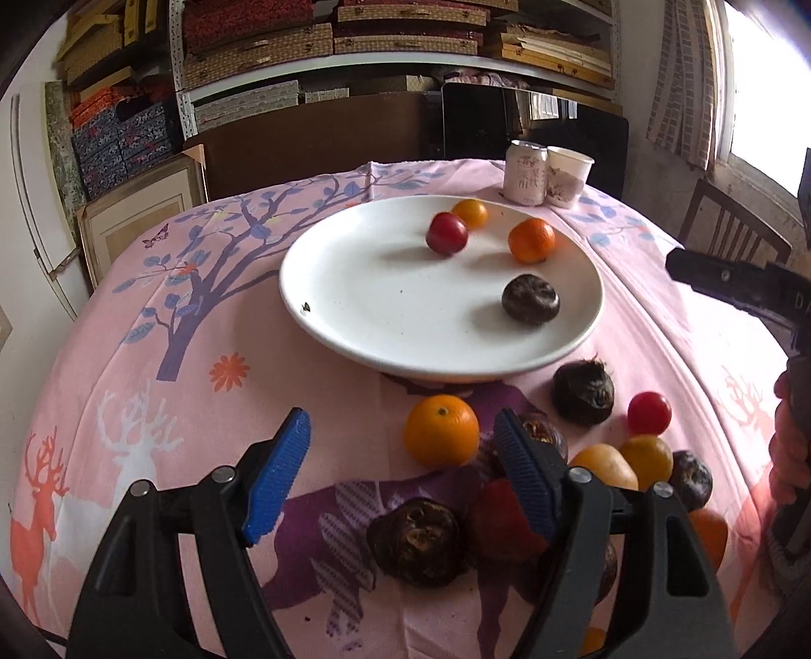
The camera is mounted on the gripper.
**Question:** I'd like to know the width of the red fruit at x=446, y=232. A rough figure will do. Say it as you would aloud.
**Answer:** Four centimetres

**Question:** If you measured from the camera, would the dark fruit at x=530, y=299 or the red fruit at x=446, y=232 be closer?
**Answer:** The dark fruit

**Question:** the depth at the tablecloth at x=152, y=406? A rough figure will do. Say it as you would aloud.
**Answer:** Seventeen centimetres

